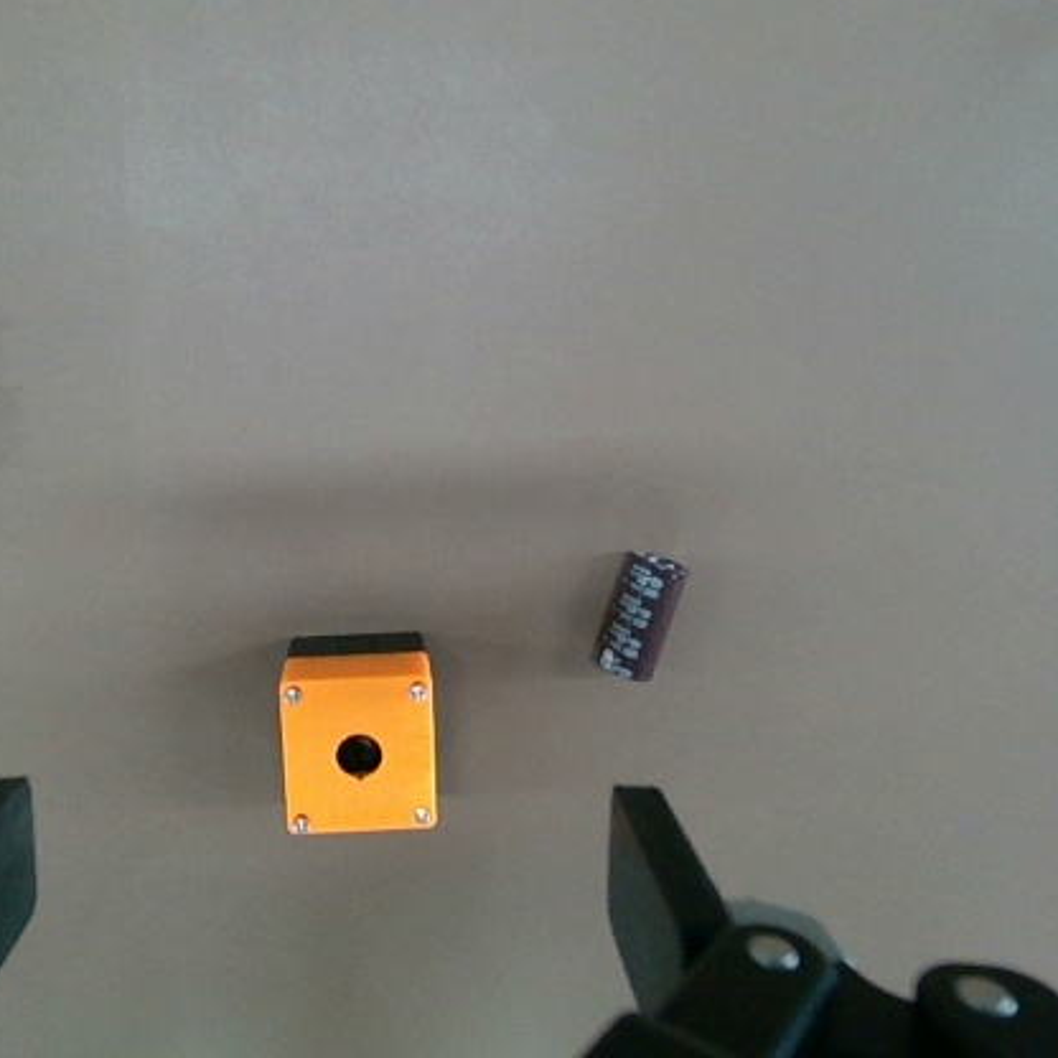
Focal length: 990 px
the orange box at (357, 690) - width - 2.8 in
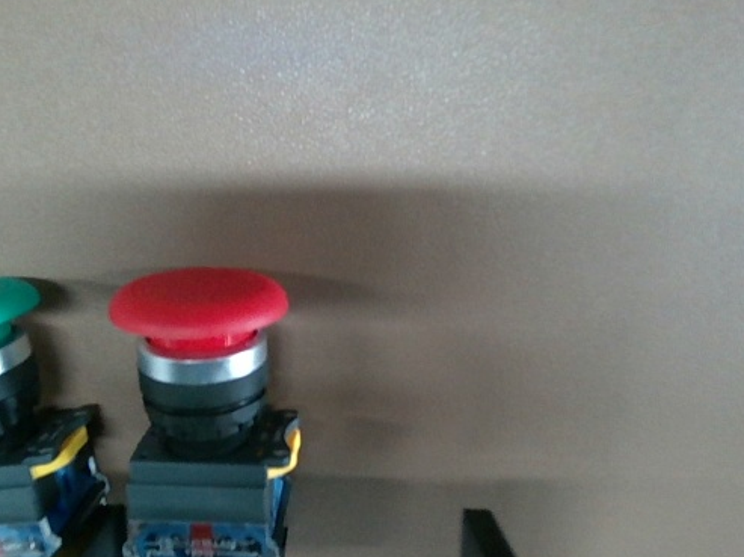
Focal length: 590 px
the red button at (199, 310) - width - 1.5 in
